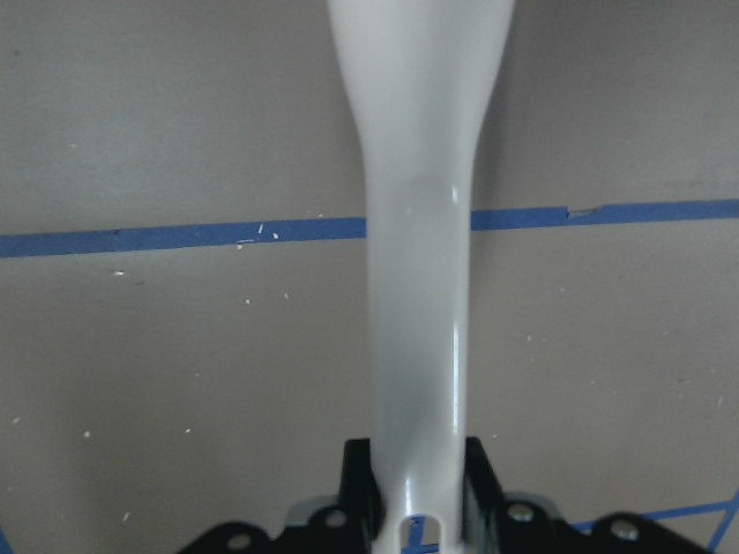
Prompt: How far does the camera sit from the point at (x=8, y=389)? Roughly is fine.
Response: 245 millimeters

Prompt: What is the distance between the camera and the point at (x=75, y=419)? Roughly is fine.
Response: 260 millimeters

Prompt: Which is further into the scene, the point at (x=213, y=501) or the point at (x=328, y=217)?
Response: the point at (x=213, y=501)

